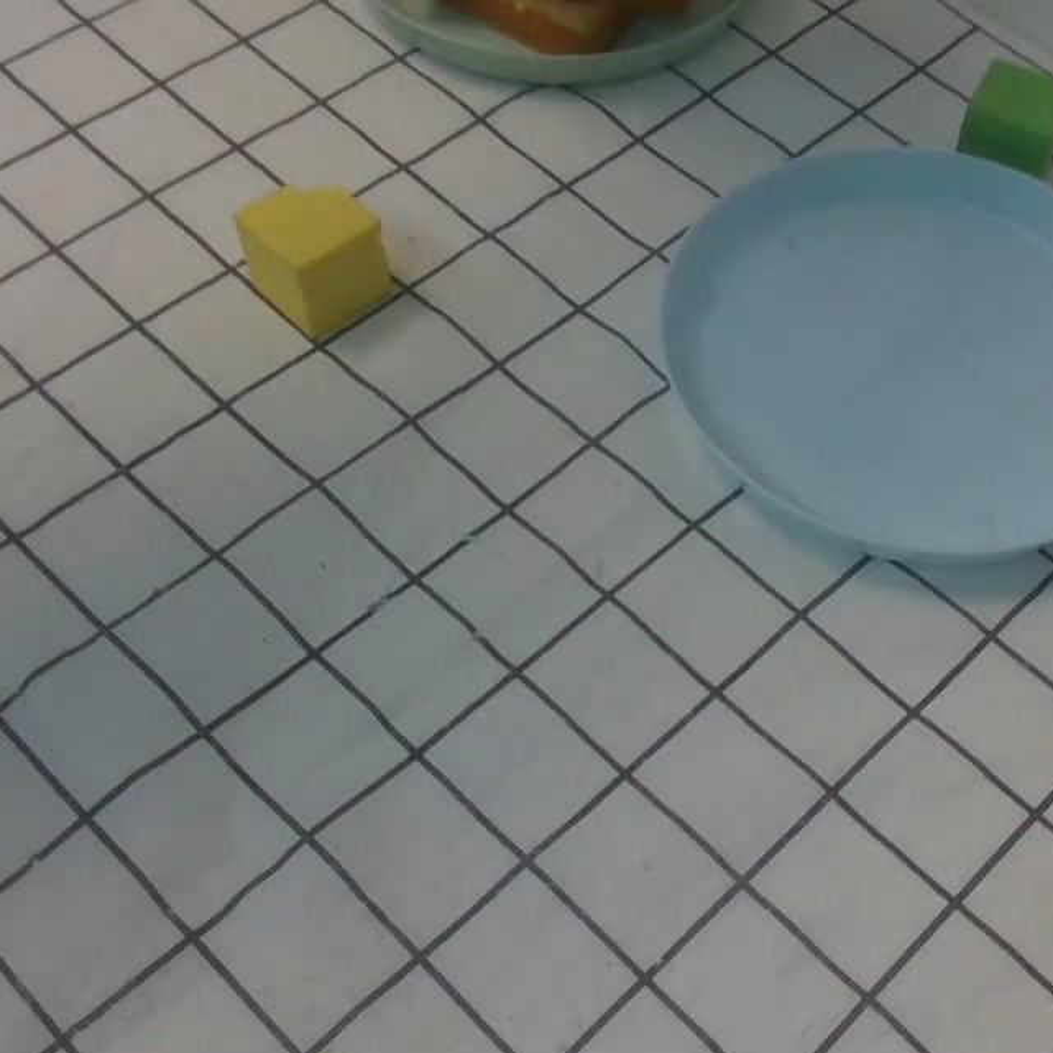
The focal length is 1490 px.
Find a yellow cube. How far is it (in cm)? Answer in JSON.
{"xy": [309, 227], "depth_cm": 51.1}
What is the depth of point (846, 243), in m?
0.57
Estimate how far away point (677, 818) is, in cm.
44.1
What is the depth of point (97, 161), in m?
0.57
